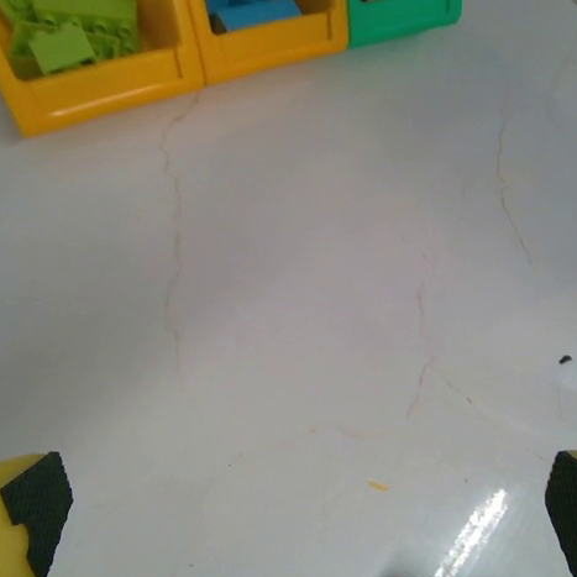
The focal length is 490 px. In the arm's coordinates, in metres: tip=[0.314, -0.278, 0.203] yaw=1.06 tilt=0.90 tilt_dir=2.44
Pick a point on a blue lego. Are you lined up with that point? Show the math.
Blue lego: at (234, 21)
Going straight down, the gripper lands at: (224, 504)
Error right in the picture: about -0.015 m (measured parallel to the ground, though from here the point appears right of the landing spot)
Error up in the picture: about 0.316 m
Picture right, in the arm's axes = (cos(yaw), sin(yaw)) = (cos(1.06), sin(1.06)) = (0.489, 0.872)
Picture up, in the arm's axes = (-sin(yaw), cos(yaw)) = (-0.872, 0.489)
Move = error right * picture right + error up * picture up = -0.015 * (0.489, 0.872) + 0.316 * (-0.872, 0.489) = (-0.283, 0.141) m
Target = tip + move = (0.314, -0.278) + (-0.283, 0.141) = (0.031, -0.137) m
Distance to move = sqrt((-0.283)^2 + 0.141^2) = 0.316 m
Lined up (within 0.02 m)? 0.316 >= 0.02, so no
